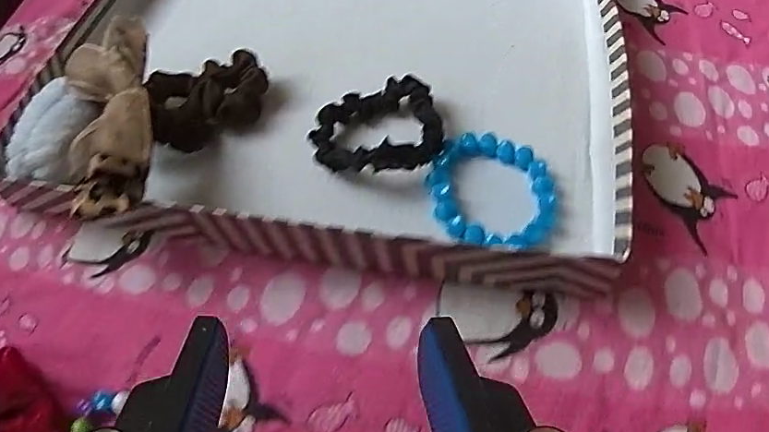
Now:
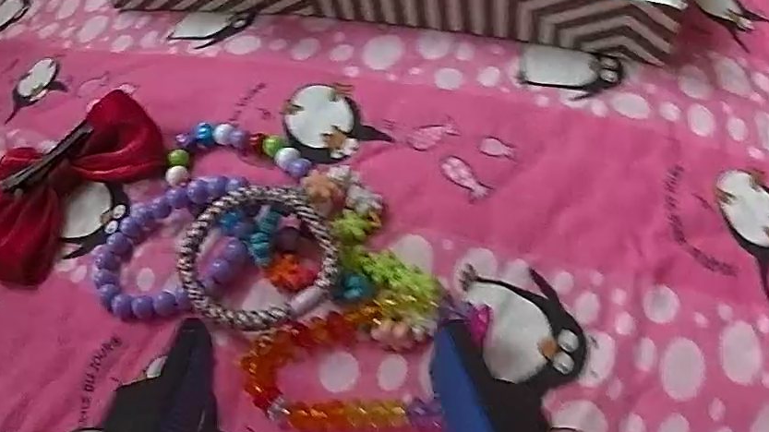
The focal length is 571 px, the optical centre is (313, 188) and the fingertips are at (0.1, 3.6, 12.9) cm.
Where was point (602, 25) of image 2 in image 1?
[529, 273]
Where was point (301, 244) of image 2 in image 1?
out of view
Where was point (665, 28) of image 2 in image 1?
[603, 274]
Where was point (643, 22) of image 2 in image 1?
[578, 271]
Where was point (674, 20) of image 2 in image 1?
[615, 271]
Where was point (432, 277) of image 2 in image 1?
out of view
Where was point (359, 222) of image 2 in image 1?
out of view
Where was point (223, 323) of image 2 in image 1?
out of view
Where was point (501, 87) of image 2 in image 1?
[411, 348]
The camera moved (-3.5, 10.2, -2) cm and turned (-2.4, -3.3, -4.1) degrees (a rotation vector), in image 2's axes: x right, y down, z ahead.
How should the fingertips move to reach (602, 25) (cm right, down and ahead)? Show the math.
In image 1: (529, 273)
Lens distortion: too large to triangulate
Depth by eye: about 22.0 cm
Right of the camera: about 12.7 cm
Down from the camera: about -7.2 cm
From the fingertips = (right, down, depth) - fingertips = (12.7, -7.2, 22.0) - (0.1, 3.6, 12.9) = (12.6, -10.8, 9.1) cm
Would closing now pinch that exact spot? no
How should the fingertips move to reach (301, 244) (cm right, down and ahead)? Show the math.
In image 1: out of view, so can't triangulate
Depth by eye: about 21.2 cm
Right of the camera = (x - centre x) * depth / focal length = (301 - 313) * 21.2 / 571 = -0.4 cm
Down from the camera = (y - centre y) * depth / focal length = (244 - 188) * 21.2 / 571 = 2.1 cm
From the fingertips = (right, down, depth) - fingertips = (-0.4, 2.1, 21.2) - (0.1, 3.6, 12.9) = (-0.5, -1.5, 8.3) cm
Would closing now pinch that exact spot? no
